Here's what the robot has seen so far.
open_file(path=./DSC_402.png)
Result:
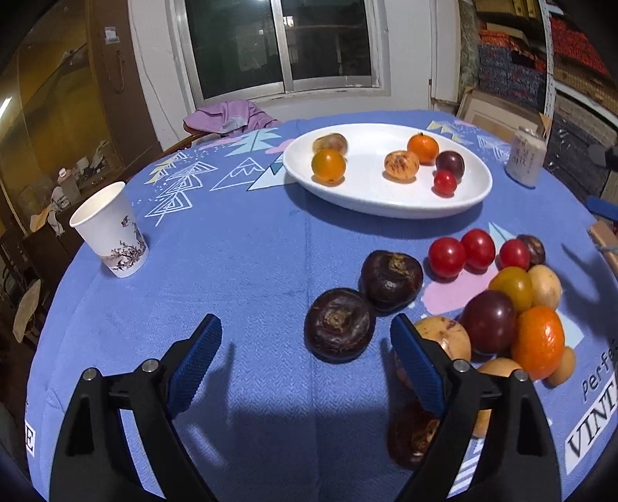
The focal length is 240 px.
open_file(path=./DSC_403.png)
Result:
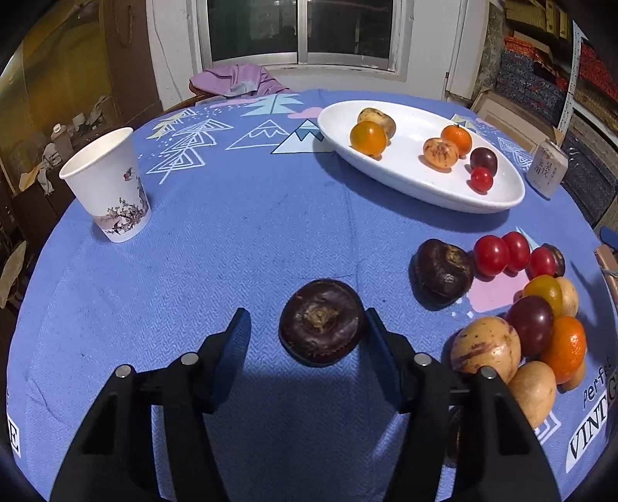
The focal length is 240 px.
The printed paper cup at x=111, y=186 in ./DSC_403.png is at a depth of 12.9 cm.
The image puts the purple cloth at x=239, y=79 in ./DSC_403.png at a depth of 76.3 cm.
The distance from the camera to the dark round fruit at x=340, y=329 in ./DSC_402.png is 12.4 cm.
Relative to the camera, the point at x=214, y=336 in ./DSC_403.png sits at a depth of 8.8 cm.
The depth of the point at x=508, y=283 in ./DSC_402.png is 11.4 cm.
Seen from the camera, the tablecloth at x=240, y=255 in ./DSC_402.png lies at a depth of 20.4 cm.
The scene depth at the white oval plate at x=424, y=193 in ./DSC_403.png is 16.0 cm.
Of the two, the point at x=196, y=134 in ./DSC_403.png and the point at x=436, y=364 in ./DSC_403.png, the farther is the point at x=196, y=134 in ./DSC_403.png.
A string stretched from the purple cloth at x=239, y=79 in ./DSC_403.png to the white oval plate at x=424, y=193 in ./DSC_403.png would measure 97.8 cm.
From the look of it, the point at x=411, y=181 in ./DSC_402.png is 25.0 cm from the camera.
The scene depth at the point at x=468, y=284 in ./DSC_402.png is 15.3 cm.
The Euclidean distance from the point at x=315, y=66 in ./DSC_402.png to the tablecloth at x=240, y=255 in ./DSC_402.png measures 141.6 cm.
